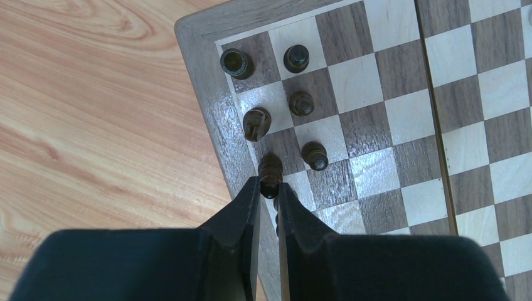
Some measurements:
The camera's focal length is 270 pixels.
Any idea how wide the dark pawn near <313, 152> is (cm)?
Looks like 1.4 cm.
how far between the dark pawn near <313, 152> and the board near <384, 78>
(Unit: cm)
Around 6.6 cm.
